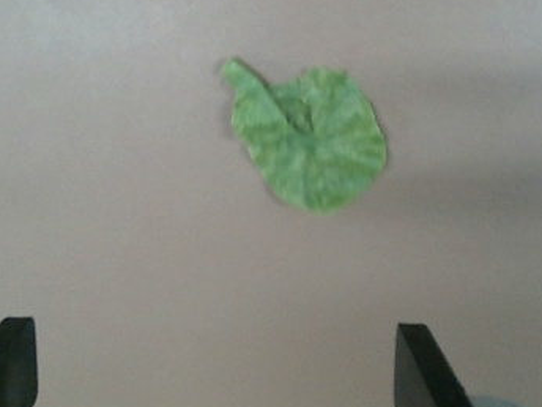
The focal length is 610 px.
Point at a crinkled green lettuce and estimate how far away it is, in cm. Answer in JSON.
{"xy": [308, 130], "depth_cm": 48.9}
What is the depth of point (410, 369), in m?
0.135
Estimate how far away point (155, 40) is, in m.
0.493
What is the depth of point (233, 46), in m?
0.490
